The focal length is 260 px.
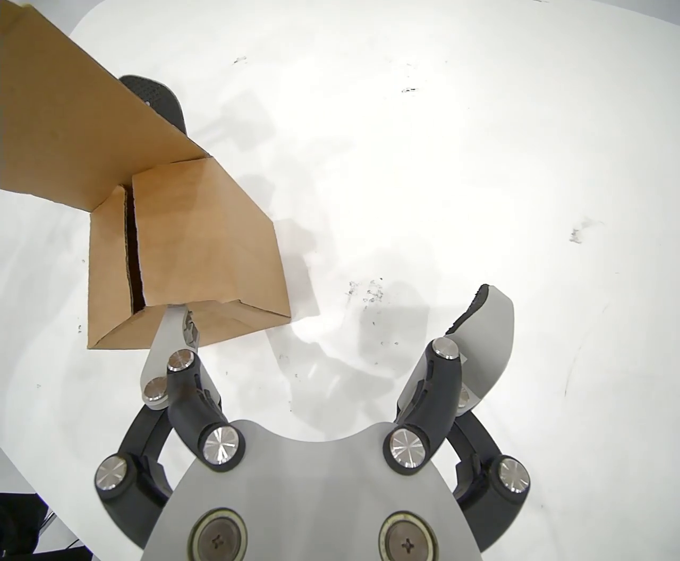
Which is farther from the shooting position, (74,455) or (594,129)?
(74,455)

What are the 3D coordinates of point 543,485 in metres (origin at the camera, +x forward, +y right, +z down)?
(0.123, 0.119, 0.121)

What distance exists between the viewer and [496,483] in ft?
0.204

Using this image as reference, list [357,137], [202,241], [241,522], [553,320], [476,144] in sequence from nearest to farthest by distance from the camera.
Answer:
[241,522] → [202,241] → [553,320] → [476,144] → [357,137]

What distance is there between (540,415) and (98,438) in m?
0.317

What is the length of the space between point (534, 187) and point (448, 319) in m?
0.107

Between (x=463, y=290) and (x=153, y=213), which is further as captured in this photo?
(x=463, y=290)

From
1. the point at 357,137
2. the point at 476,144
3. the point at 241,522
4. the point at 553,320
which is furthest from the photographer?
the point at 357,137

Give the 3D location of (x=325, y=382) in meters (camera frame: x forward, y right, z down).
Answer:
(0.162, -0.003, 0.074)

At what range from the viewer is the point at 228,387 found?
17.5cm

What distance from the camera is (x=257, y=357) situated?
17.5cm

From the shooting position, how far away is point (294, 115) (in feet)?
0.708

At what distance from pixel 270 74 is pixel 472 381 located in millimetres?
286

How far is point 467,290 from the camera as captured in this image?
0.156 m

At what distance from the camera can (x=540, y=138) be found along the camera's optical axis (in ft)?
0.545

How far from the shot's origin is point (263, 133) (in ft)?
0.716

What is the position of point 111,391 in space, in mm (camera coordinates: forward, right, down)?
(195, -178, 101)

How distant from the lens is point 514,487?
61mm

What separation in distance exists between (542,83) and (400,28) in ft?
0.425

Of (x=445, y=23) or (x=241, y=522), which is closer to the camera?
(x=241, y=522)

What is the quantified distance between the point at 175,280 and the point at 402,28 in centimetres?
27.7

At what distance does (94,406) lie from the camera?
0.195m

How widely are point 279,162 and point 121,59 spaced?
0.295 m
